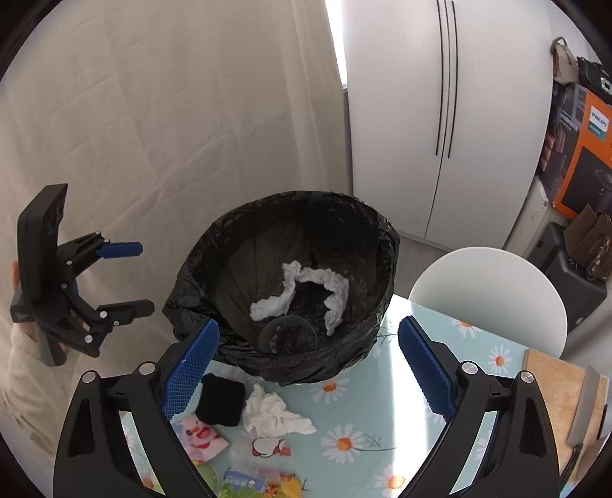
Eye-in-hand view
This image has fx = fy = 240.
**Question:** Need depth of the crumpled white tissue at pixel (x=274, y=416) from the camera. Roughly is fine. Tell me briefly.
**Answer:** Somewhere near 26 centimetres.

**Question:** What's the depth to the black liner at pixel (x=230, y=245)? Roughly is fine. Tell me briefly.
**Answer:** 33 centimetres.

